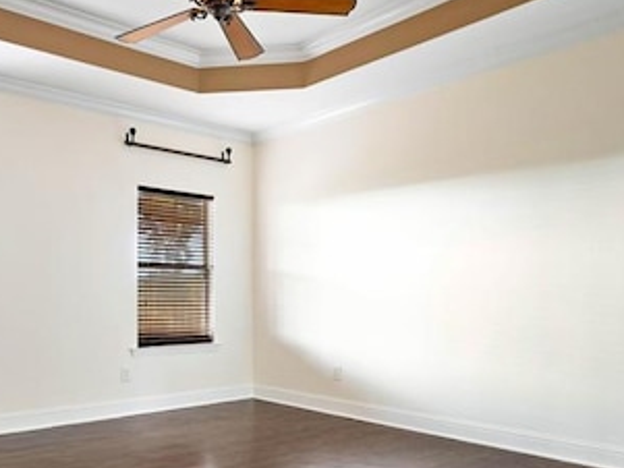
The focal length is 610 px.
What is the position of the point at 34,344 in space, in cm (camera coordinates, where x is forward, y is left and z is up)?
(445, 218, -86)

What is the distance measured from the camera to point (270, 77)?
5.15 meters

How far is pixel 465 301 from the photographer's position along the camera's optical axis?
480 centimetres

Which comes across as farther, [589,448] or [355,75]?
[355,75]

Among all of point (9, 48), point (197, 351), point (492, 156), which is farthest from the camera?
point (197, 351)

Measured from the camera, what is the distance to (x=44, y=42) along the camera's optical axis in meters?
4.08

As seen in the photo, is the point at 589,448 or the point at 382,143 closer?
the point at 589,448

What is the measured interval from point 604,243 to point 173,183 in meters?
3.43

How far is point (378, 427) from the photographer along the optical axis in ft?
16.4

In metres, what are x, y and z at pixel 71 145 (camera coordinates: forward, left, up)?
(4.86, 1.98, 0.72)

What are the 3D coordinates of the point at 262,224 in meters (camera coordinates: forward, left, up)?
(6.33, 0.54, 0.08)

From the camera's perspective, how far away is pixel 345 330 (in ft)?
18.1

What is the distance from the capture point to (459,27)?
4.27 m

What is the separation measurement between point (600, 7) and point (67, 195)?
3803 mm

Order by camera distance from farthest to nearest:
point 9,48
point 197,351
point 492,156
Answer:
point 197,351
point 492,156
point 9,48

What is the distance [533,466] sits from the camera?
402 cm

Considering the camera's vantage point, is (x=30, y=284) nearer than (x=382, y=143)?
Yes

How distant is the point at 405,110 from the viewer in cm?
529

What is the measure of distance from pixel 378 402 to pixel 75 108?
3510 mm

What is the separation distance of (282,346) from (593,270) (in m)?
2.83

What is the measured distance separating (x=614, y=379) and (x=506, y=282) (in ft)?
2.98

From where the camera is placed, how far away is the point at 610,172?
4243mm

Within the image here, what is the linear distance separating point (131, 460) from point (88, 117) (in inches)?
113
